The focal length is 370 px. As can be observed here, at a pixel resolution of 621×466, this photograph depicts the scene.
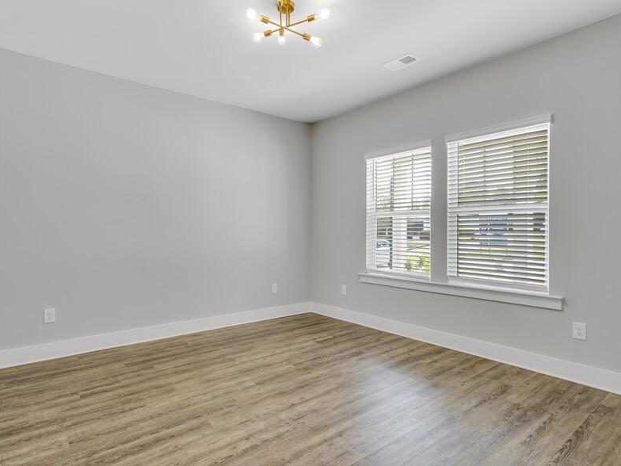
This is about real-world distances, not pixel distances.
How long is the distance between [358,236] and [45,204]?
3.34 m

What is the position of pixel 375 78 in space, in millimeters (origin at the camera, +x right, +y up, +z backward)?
(645, 1540, -3701)

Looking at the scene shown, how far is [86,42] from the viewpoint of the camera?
293 cm

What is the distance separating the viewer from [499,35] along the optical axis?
292cm

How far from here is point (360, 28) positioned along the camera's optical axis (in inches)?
110

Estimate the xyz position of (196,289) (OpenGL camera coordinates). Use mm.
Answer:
(-1314, -649, -4178)

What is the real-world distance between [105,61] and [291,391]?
10.7ft

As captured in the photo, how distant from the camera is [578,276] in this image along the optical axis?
9.44 ft

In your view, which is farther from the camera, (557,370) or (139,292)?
(139,292)

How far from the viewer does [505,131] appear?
10.7 feet

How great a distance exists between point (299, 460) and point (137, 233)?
2.81 m

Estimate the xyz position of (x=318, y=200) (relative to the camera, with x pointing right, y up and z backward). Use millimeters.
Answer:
(101, 455, -5250)

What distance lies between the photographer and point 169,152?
3.98 m

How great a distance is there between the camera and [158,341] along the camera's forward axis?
378 centimetres

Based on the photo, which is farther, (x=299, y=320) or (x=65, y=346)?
(x=299, y=320)

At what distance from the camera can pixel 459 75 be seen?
3.60m

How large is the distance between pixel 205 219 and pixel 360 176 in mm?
1971

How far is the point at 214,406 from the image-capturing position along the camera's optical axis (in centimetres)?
240

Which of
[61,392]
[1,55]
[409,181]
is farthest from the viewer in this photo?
[409,181]

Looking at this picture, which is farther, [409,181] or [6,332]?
[409,181]

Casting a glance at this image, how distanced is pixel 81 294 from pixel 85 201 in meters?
0.88

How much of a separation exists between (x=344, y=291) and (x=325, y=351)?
1.38 metres

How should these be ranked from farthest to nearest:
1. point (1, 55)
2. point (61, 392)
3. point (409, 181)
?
point (409, 181) → point (1, 55) → point (61, 392)
